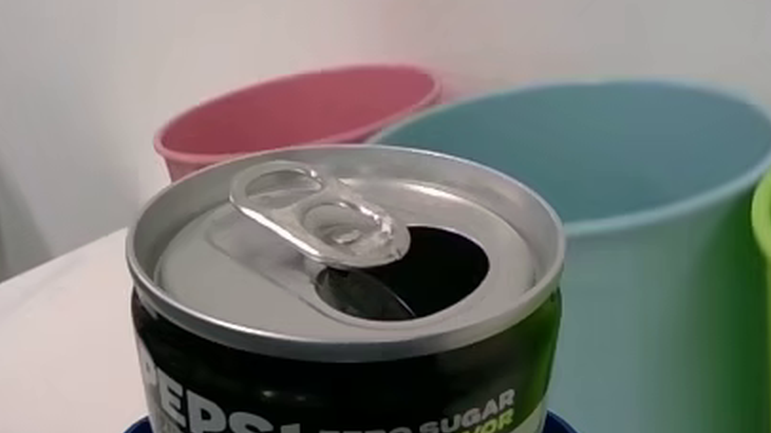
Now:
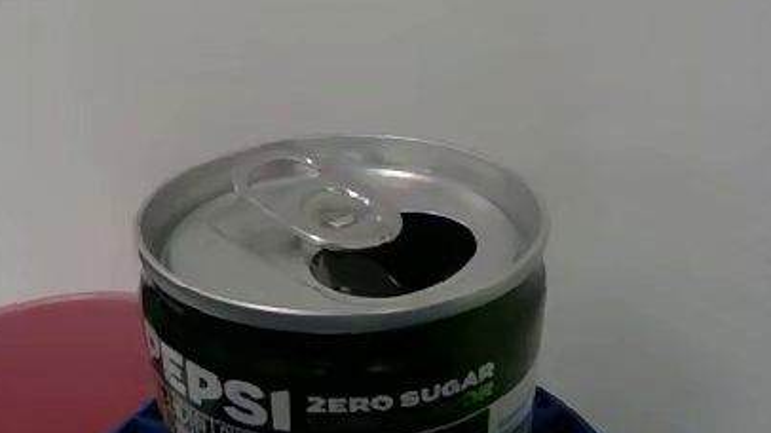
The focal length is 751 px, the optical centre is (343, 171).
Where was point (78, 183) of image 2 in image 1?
[317, 25]
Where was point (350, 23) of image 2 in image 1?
out of view
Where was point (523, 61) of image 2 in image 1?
out of view
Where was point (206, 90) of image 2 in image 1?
out of view
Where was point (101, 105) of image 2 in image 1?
out of view
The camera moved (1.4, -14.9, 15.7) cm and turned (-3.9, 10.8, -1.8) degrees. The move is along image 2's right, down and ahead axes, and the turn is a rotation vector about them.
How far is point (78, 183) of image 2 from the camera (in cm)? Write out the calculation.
In image 1: (317, 25)
Lens distortion: small
With the camera's turn undone = (317, 25) rotated by (3.9, -10.8, 1.8) degrees = (177, -36)
Parallax in y = -36 - 183 = -219 px
Pixels from centre = -36 - 171 = -207 px
Depth = (focal length * move down - pixels from centre * move ahead) / parallax = (751 * (-14.9) - (-207) * 15.7) / (-219) = (-11189.9 - (-3249.9)) / (-219) = -7940 / (-219) = 36.3 cm
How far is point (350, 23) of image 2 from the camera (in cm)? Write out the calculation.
In image 1: out of view, so can't triangulate
Estimated depth: about 21.8 cm
